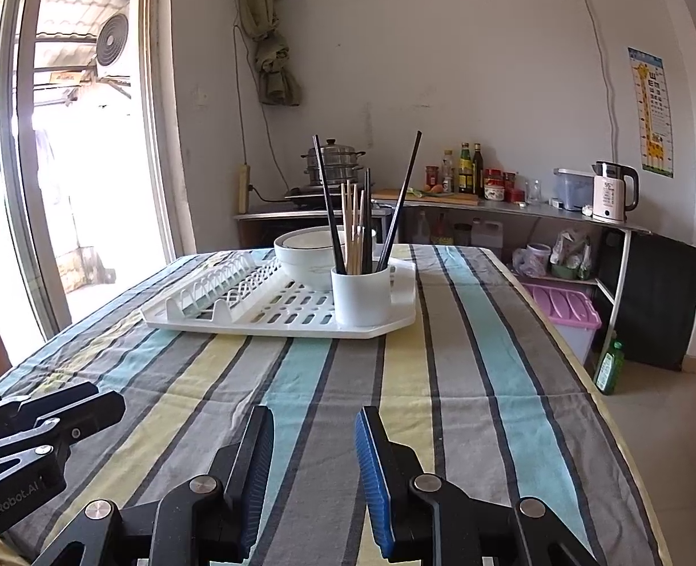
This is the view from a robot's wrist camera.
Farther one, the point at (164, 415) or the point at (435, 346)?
point at (435, 346)
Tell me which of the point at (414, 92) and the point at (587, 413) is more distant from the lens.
point at (414, 92)
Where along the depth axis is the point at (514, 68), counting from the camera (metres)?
1.36
